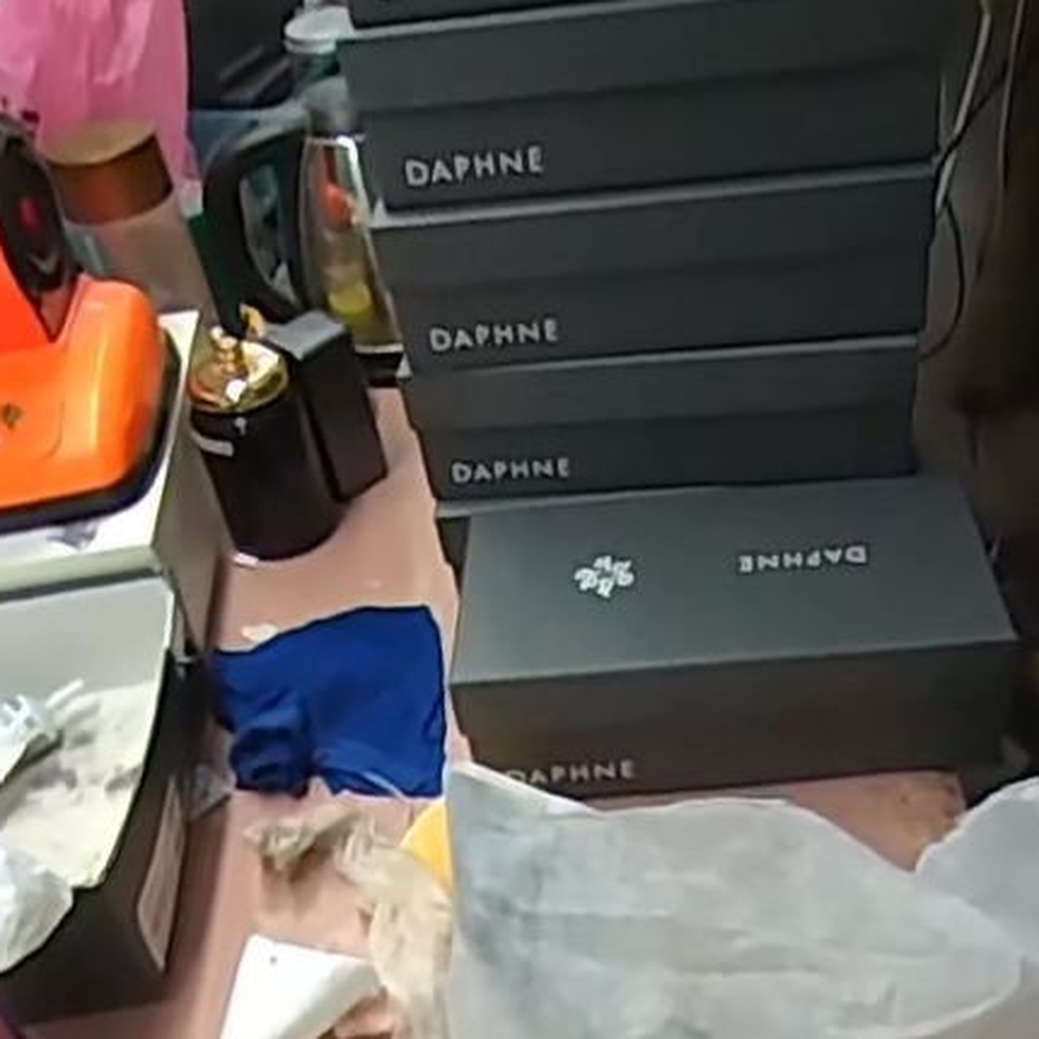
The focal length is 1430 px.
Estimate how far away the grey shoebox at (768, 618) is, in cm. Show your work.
Opposite edges: (450, 662), (1011, 618)
Physical span ~ 33.0 cm
Span in pixels = sqrt((1011 - 450)**2 + (662 - 618)**2) = 563 px
Depth = focal length * physical span / span in pixels = 1430 * 33.0 / 563 = 83.8 cm
